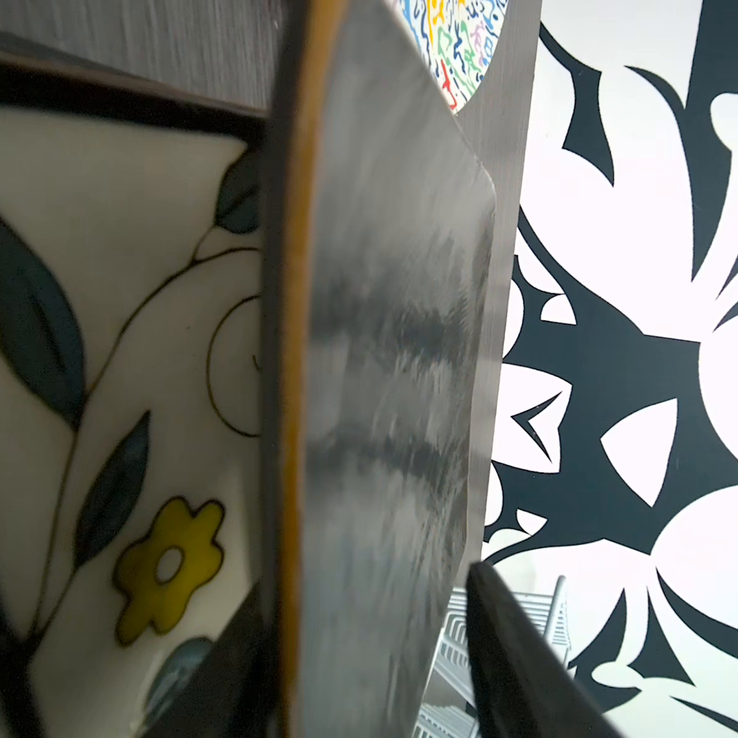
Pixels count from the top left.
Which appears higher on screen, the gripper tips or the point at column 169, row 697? In the photo, the gripper tips appear higher than the point at column 169, row 697.
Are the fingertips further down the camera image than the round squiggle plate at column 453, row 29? Yes.
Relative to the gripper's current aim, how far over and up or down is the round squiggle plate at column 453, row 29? 1.9 in to the right and 5.4 in up, roughly.
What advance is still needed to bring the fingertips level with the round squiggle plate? The round squiggle plate: 9.0 in.
